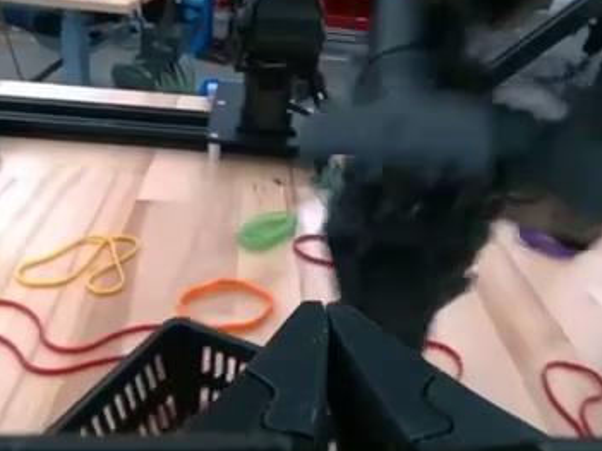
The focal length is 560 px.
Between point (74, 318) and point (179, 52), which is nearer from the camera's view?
point (74, 318)

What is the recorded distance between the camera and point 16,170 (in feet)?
1.66

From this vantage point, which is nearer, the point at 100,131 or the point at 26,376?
the point at 26,376

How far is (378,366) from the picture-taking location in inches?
3.05

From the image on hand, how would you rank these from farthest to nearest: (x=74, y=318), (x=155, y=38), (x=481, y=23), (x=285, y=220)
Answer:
(x=155, y=38) > (x=285, y=220) > (x=74, y=318) > (x=481, y=23)

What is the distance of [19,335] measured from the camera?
325 millimetres

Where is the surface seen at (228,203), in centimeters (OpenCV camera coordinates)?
(-6.5, -2.0, 49.7)

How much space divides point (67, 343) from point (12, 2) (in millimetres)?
1583

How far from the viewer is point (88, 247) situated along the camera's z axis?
41.3 cm

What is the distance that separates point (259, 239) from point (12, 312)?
18.6 cm

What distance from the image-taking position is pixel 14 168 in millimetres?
509

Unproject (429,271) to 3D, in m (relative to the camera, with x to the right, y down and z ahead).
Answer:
(0.045, 0.017, 0.199)

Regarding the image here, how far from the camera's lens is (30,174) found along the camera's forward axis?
502 mm

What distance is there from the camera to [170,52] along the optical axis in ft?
7.16

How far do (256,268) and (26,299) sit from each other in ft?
0.52

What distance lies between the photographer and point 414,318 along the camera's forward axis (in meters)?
0.21

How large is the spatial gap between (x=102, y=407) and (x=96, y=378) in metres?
0.09
